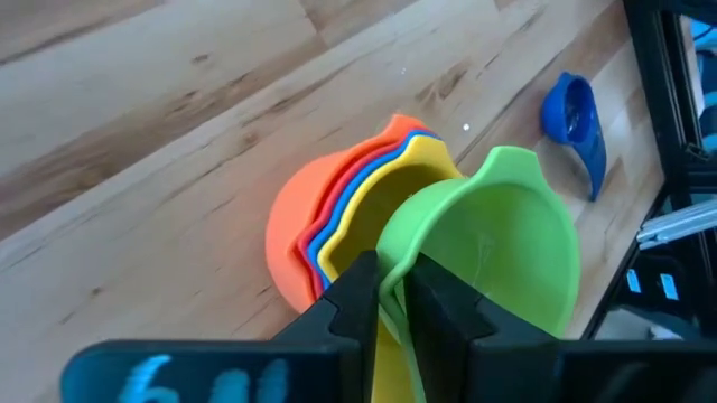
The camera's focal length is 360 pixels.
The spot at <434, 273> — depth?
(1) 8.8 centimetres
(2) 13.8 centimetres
(1)
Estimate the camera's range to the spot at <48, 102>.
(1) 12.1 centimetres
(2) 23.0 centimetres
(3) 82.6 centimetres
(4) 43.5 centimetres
(1)
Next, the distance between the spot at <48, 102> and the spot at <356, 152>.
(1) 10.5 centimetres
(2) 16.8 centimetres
(1)
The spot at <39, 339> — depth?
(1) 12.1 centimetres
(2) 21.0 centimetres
(1)
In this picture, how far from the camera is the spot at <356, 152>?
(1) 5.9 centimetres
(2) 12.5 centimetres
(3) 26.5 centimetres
(2)
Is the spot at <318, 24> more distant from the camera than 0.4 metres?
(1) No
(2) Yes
(1)
